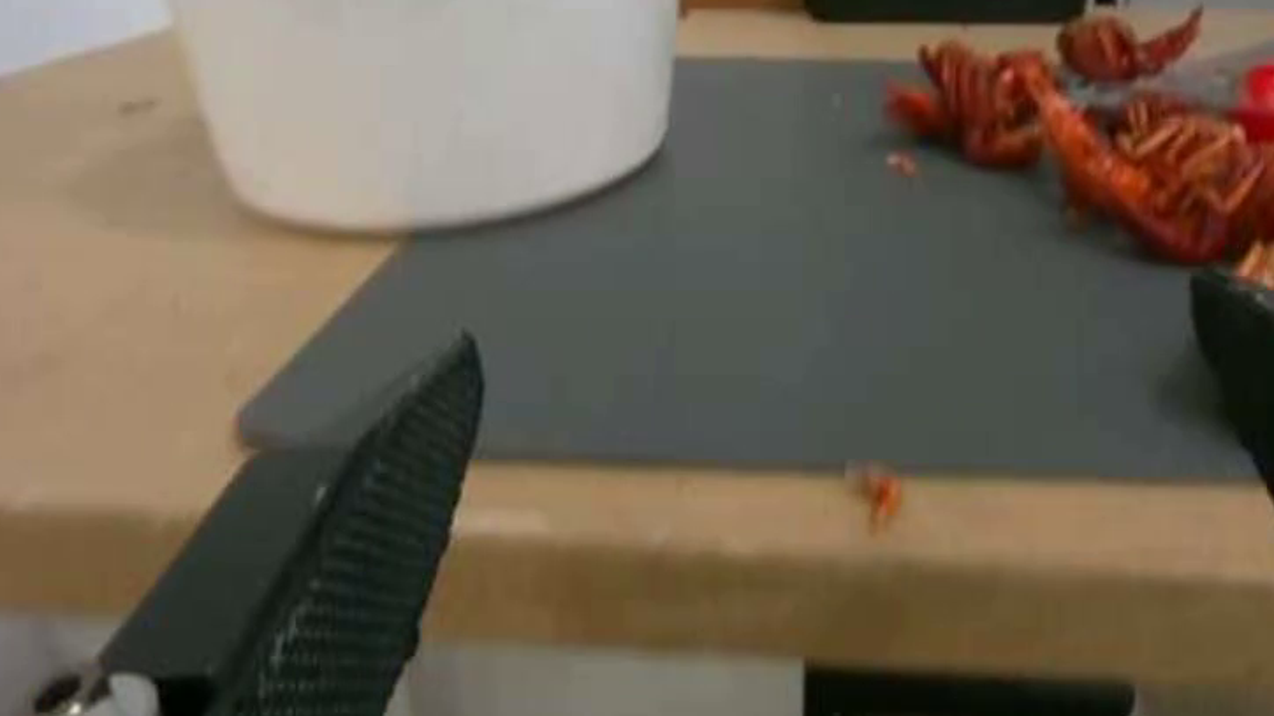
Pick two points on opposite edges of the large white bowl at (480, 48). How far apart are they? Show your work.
Actual span ≈ 18.1 cm
Edge pixels: (185, 59), (674, 42)
Apparent span = √((674 - 185)² + (59 - 42)²) = 489 px
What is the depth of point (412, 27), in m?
0.284
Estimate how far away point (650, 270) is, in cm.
29.5
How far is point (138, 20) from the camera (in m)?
0.823
